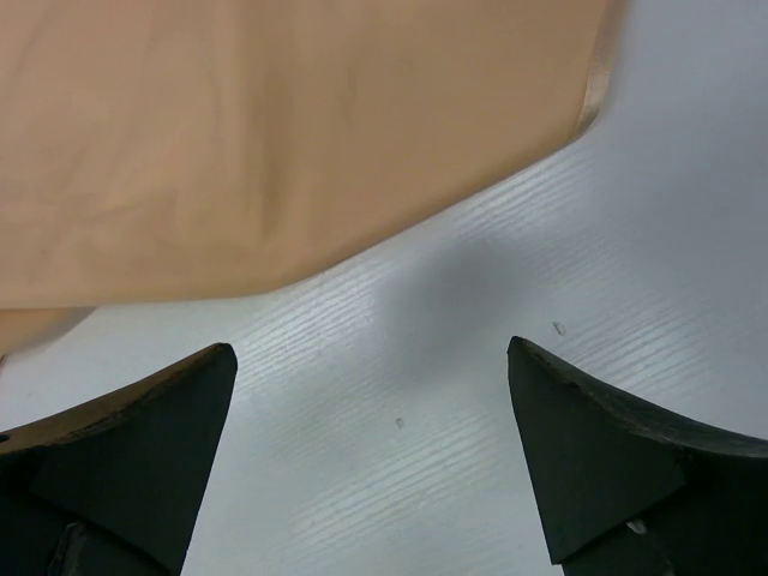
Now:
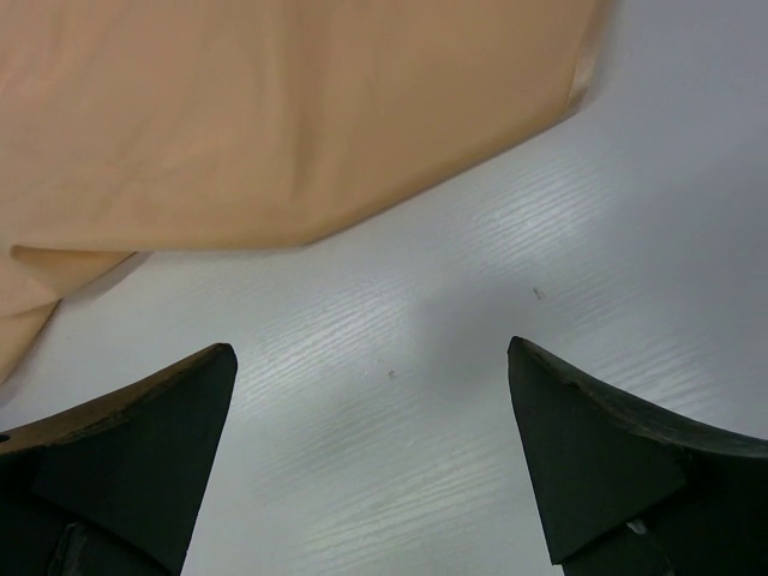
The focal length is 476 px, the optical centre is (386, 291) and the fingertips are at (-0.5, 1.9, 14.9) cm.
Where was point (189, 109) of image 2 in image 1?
[134, 134]
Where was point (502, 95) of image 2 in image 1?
[501, 116]
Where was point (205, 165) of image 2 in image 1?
[158, 200]
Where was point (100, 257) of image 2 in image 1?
[42, 312]
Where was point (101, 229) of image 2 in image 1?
[38, 285]
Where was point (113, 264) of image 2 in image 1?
[57, 318]
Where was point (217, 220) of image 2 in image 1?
[176, 266]
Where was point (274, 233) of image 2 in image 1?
[244, 280]
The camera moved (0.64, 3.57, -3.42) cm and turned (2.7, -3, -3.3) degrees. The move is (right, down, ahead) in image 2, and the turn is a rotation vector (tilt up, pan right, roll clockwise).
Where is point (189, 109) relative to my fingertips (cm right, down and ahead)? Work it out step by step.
Same point in image 1: (134, 134)
Lens distortion: small
Without the rotation = (134, 134) rotated by (-2.7, 3, 3.3) degrees = (177, 149)
Shift in y = 149 − 109 = 40 px
Pixels from centre = 149 − 291 = -142 px
Depth = (focal length × move down − pixels from centre × move ahead) / shift = (476 × 3.57 − (-142) × (-3.42)) / 40 = (1699.32 − 485.64) / 40 = 1213.68 / 40 = 30.3 cm
Right of the camera ≈ -12.7 cm
Down from the camera ≈ -11.7 cm
Offset = (right, down, depth) − fingertips = (-12.7, -11.7, 30.3) − (-0.5, 1.9, 14.9) = (-12.2, -13.6, 15.4) cm
If I closed now, would that point be between the fingertips? no
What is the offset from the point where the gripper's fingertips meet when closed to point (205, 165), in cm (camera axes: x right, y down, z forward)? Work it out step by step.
Same point in image 1: (158, 200)
Lens distortion: small
Without the rotation = (158, 200) rotated by (-2.7, 3, 3.3) degrees = (194, 213)
Shift in y = 213 − 165 = 48 px
Pixels from centre = 213 − 291 = -78 px
Depth = (focal length × move down − pixels from centre × move ahead) / shift = (476 × 3.57 − (-78) × (-3.42)) / 48 = (1699.32 − 266.76) / 48 = 1432.56 / 48 = 29.8 cm
Right of the camera = (x − centre x) × depth / focal length = (205 − 386) × 29.8 / 476 = -11.3 cm
Down from the camera = (y − centre y) × depth / focal length = (165 − 291) × 29.8 / 476 = -7.9 cm
Offset = (right, down, depth) − fingertips = (-11.3, -7.9, 29.8) − (-0.5, 1.9, 14.9) = (-10.8, -9.8, 14.9) cm
If I closed now, would that point be between the fingertips? no
